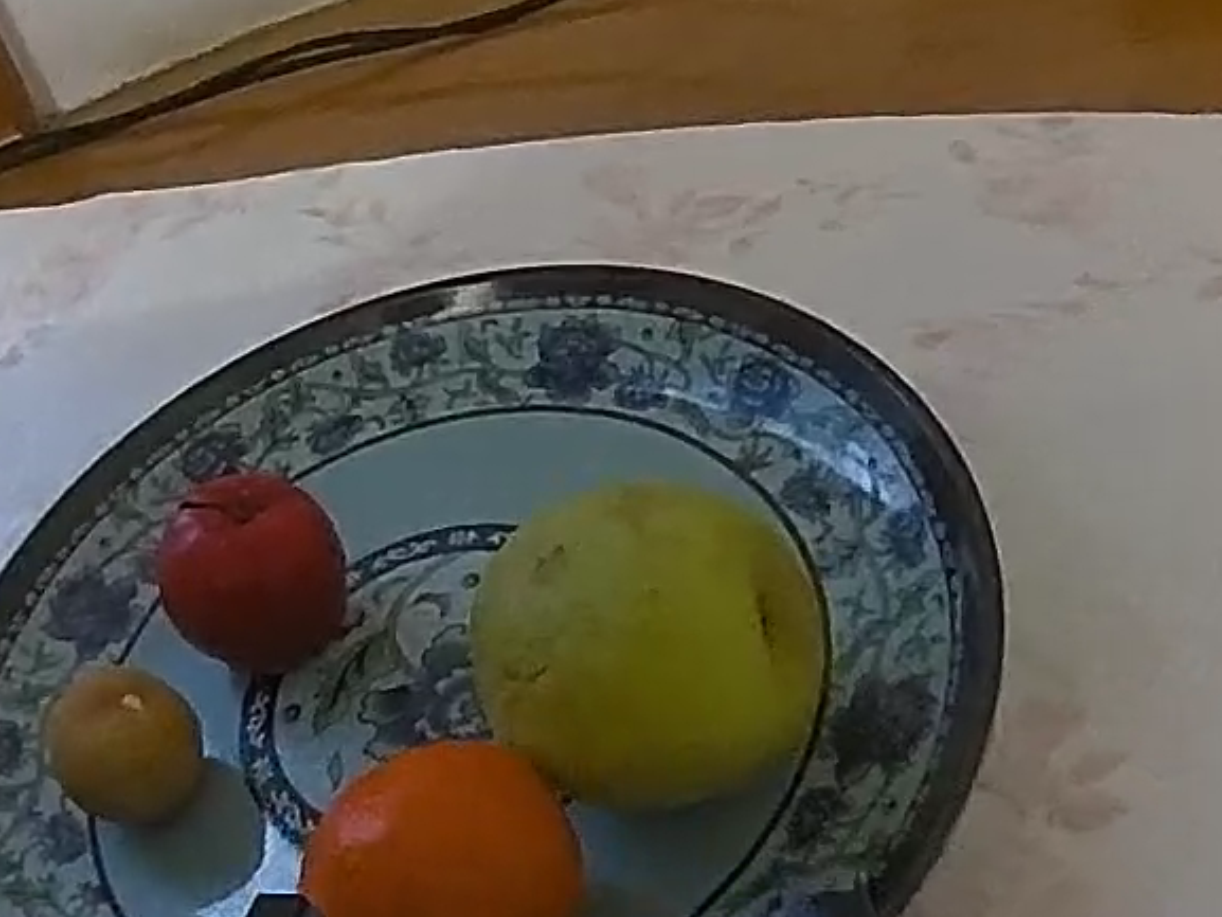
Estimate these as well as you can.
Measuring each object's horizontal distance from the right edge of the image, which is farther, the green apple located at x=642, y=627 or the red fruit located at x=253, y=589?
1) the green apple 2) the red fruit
2
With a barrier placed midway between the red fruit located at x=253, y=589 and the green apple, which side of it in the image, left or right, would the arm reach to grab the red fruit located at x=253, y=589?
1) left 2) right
1
